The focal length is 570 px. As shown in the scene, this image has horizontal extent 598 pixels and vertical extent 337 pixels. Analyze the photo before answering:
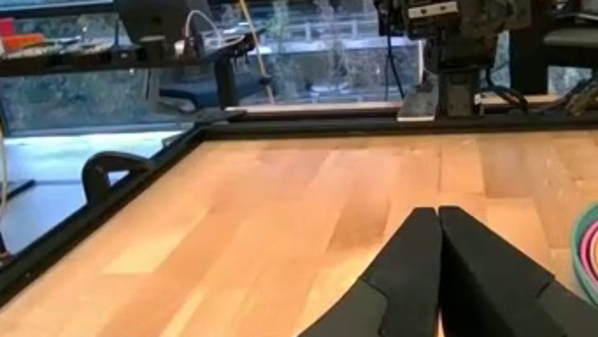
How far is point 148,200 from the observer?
0.65 m

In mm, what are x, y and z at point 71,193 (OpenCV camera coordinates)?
(-1041, 111, 2816)

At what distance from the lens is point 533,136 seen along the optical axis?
0.69 metres

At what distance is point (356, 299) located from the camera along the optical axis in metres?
0.07

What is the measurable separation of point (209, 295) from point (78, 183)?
2.69 meters

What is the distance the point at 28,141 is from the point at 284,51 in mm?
1658

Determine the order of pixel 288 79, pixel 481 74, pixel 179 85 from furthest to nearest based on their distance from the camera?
1. pixel 288 79
2. pixel 179 85
3. pixel 481 74

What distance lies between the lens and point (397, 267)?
77 mm

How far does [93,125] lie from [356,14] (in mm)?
1711

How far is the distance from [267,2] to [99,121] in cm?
124.0

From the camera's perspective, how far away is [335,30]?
126.80 inches

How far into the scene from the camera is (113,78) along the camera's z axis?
3434 millimetres

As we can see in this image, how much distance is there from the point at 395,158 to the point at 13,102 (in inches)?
138.54

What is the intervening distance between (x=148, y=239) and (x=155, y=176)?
0.15 m

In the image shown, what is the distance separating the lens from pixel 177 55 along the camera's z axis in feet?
6.67

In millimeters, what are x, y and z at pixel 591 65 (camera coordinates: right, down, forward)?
(510, -178, 920)

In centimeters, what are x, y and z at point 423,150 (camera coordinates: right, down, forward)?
(15.5, -2.3, 69.1)

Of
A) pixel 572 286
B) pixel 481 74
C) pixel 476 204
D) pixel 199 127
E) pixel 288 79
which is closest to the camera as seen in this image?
pixel 572 286

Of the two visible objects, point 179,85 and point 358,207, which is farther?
point 179,85

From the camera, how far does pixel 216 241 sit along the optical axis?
1.769 feet

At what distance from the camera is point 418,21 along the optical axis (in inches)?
22.64

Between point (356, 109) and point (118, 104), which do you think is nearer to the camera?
point (356, 109)

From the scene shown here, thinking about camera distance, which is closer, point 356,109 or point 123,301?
point 123,301
